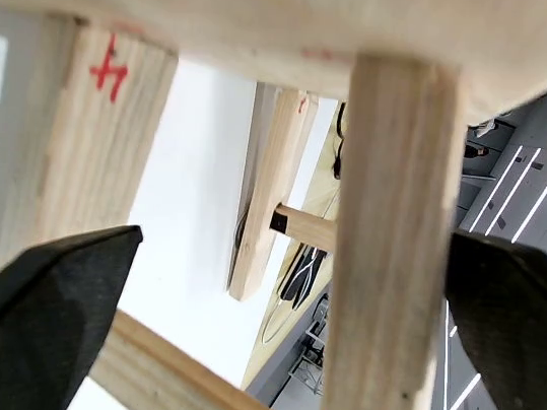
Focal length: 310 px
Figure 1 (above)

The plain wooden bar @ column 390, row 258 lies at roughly 7 centimeters from the camera.
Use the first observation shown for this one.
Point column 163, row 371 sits 10 centimeters from the camera.
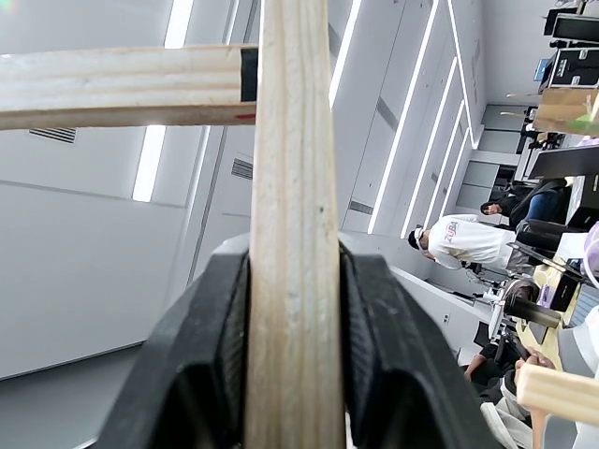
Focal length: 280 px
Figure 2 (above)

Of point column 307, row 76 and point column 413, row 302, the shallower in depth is point column 413, row 302.
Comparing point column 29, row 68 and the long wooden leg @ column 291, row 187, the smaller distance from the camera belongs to the long wooden leg @ column 291, row 187.
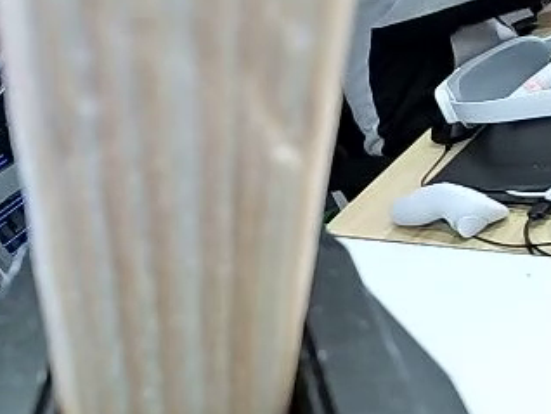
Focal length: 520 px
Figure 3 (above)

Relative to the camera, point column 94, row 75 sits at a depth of 5 centimeters.
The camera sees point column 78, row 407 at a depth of 6 centimeters.
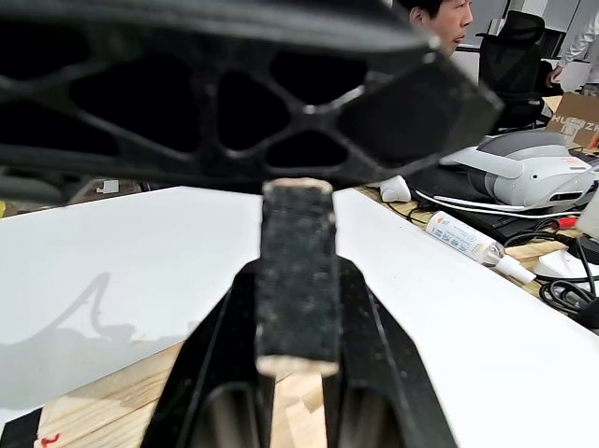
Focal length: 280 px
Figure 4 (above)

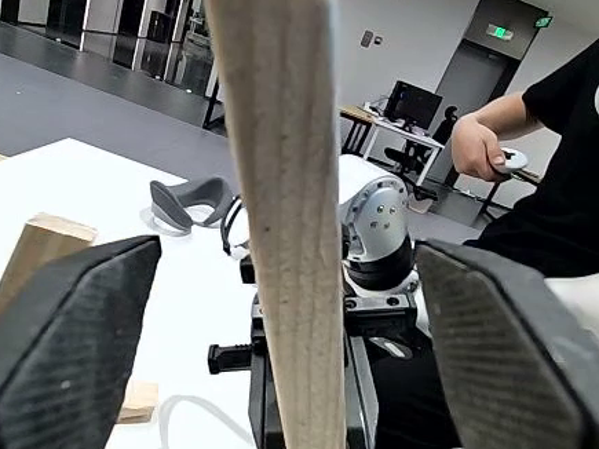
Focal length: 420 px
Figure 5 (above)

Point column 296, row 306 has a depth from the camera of 10 centimeters.
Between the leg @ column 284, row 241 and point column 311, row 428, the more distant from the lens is point column 311, row 428.
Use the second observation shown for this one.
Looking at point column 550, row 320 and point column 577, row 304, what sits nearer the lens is point column 577, row 304.
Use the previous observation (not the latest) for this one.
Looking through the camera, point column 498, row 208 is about 44 centimeters away.
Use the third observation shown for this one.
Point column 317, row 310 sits 7 centimeters from the camera.
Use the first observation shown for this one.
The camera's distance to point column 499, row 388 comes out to 6 centimeters.
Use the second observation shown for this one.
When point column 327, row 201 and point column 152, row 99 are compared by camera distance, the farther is point column 152, row 99.
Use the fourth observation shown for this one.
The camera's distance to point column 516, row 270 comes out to 35 centimeters.
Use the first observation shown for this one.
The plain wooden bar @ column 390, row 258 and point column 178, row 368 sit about 8 centimeters from each other.
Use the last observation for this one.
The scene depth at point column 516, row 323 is 6 centimeters.
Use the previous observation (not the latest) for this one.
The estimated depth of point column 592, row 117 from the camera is 86 centimeters.
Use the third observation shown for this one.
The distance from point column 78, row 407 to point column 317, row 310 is 3 centimeters.
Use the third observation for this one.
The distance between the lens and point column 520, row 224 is 56 centimeters.
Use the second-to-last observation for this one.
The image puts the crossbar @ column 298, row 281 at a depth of 6 centimeters.
